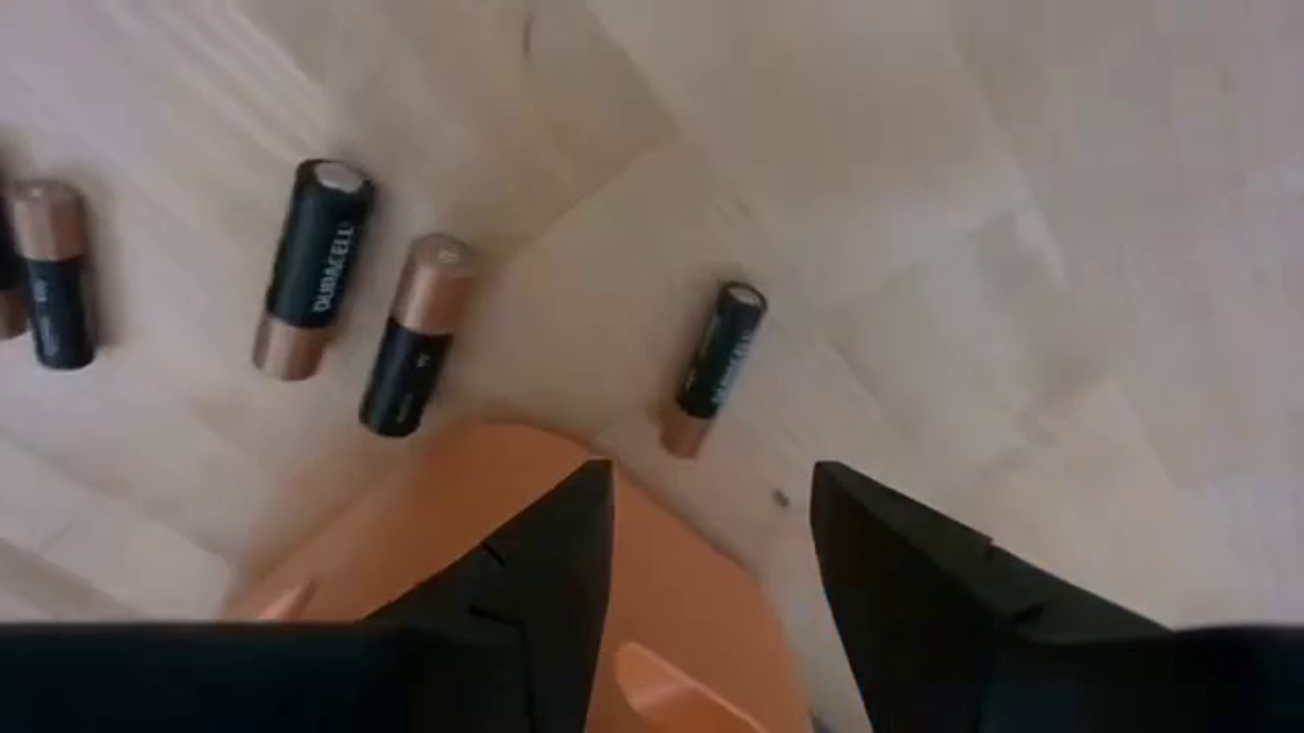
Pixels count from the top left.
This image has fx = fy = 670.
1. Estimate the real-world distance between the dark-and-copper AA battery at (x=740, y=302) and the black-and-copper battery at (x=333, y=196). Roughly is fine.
0.08 m
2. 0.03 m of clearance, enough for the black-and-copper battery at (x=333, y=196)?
Yep
